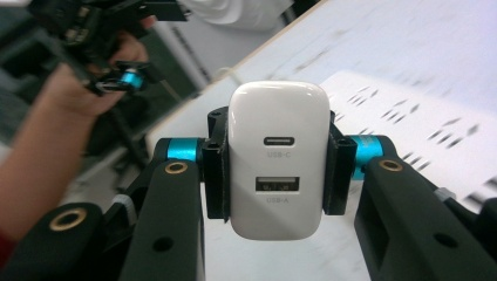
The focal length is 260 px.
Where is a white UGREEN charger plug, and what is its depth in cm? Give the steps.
Position in the image: (278, 109)
Opposite edges: (278, 81), (278, 239)
Size in pixels = 239 - 81 = 158 px
Actual size: about 5.8 cm
Depth = focal length * actual size / size in pixels = 260 * 5.8 / 158 = 9.5 cm
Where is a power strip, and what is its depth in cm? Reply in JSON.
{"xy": [442, 134], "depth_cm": 16.7}
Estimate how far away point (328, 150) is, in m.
0.091
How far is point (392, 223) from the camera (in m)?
0.060
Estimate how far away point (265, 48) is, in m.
0.560
